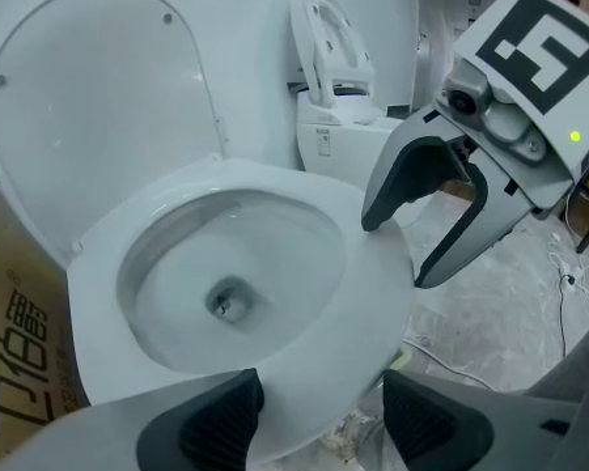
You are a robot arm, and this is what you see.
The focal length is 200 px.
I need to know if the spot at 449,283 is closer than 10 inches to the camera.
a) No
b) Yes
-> a)
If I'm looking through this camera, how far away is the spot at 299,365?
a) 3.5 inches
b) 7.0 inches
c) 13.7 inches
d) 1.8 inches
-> a)
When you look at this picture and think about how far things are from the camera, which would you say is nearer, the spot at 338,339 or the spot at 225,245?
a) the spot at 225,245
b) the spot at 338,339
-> b)
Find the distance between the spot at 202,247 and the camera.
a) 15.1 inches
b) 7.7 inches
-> a)
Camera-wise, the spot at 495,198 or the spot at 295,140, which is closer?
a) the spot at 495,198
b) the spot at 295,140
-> a)
